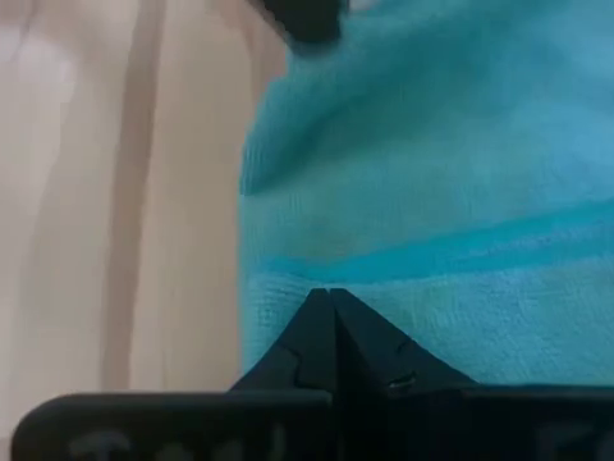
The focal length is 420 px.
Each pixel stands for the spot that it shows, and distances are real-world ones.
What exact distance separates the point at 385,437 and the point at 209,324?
75 mm

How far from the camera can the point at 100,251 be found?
0.467 ft

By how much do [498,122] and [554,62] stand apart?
1.40 inches

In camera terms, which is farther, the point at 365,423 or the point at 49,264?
the point at 49,264

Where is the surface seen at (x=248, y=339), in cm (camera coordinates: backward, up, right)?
(-11.8, -3.1, -1.7)

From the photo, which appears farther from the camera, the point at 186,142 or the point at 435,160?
the point at 186,142

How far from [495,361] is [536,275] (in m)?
0.027

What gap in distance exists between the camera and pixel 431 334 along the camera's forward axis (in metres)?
0.111

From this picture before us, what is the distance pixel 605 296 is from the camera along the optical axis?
111 mm

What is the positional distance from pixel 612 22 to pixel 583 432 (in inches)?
7.11

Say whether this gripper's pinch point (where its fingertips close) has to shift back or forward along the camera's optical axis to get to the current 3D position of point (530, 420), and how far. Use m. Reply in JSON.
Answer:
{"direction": "back", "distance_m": 0.075}

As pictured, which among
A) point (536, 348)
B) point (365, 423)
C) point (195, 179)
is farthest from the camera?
point (195, 179)

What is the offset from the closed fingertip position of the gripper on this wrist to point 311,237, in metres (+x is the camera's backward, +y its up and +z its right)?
(-0.021, 0.017, -0.004)

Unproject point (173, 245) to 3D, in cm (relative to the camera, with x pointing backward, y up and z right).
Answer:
(-14.0, -0.5, -4.6)

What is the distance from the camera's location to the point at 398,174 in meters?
0.139

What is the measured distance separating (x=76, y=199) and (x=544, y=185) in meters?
0.165

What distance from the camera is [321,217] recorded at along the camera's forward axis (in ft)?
0.439

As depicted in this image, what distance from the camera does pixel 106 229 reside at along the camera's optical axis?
147 millimetres

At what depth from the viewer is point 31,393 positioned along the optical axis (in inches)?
4.69

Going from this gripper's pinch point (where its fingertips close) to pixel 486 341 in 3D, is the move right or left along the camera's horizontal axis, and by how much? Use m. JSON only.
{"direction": "right", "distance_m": 0.041}

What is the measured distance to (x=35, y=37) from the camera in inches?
8.68

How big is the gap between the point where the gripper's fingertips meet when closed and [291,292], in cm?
1.4

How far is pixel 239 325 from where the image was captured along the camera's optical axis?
0.122 meters

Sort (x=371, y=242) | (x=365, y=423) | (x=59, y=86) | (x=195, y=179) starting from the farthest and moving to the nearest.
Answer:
1. (x=59, y=86)
2. (x=195, y=179)
3. (x=371, y=242)
4. (x=365, y=423)

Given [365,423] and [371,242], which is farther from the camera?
[371,242]

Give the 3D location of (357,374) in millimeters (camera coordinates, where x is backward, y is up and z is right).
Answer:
(-75, -26, 9)

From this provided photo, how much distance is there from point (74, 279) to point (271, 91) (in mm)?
98
